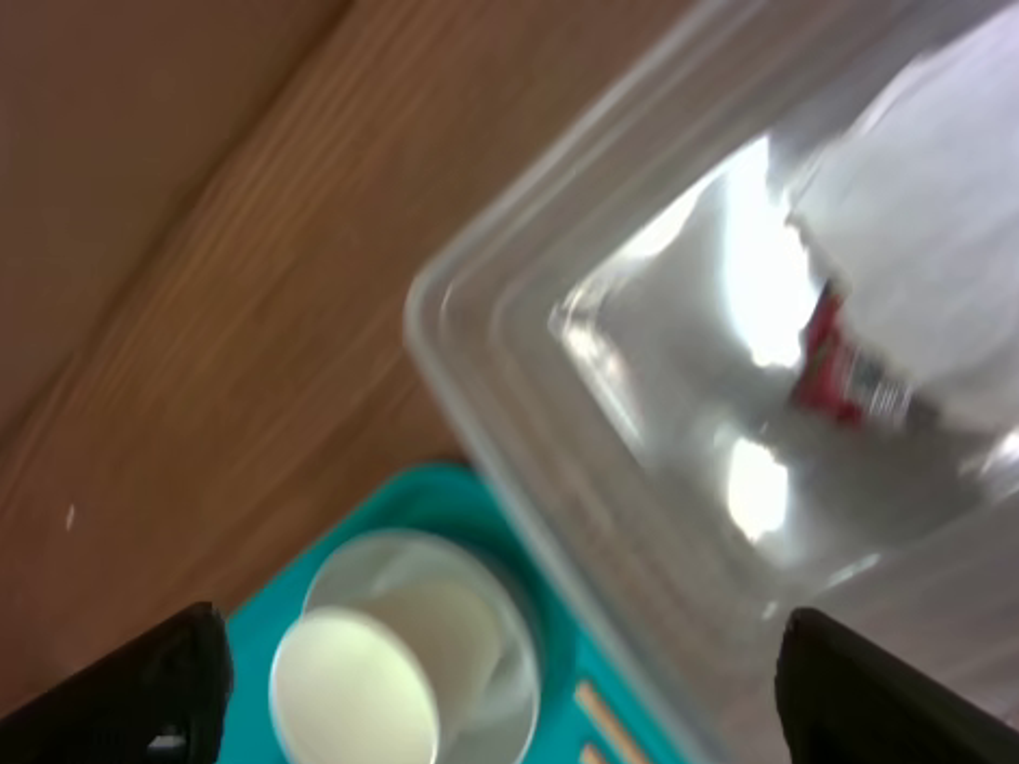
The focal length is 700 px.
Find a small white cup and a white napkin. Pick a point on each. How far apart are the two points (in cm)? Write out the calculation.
Small white cup: at (388, 659), depth ≈ 26.1 cm
White napkin: at (994, 206), depth ≈ 21.2 cm
Difference in the image plane ≈ 24.8 cm
Depth difference = 26.1 − 21.2 = 4.9 cm
Distance = √(difference in the image plane² + depth difference²) = √(24.8² + 4.9²) = 25.3 cm
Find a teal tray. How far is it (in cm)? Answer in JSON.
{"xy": [435, 498], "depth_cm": 34.8}
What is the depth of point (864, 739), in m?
0.073
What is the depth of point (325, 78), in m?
0.365
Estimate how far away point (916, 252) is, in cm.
19.6
